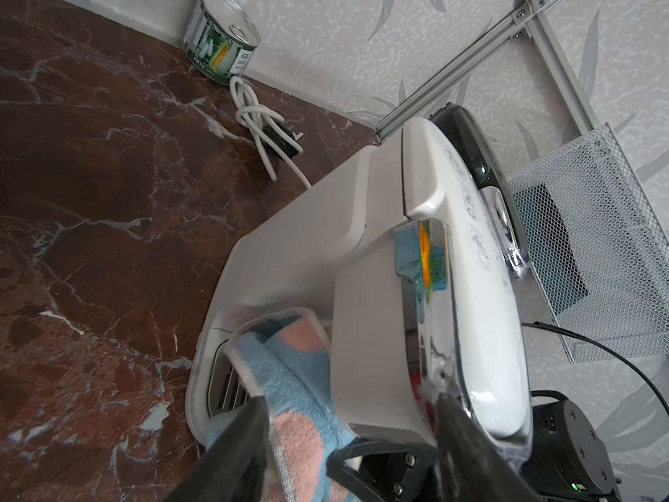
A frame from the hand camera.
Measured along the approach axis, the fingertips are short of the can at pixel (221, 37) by 33.8cm.
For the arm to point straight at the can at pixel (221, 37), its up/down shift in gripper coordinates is 14.7cm up.
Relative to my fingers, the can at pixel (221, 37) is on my left.
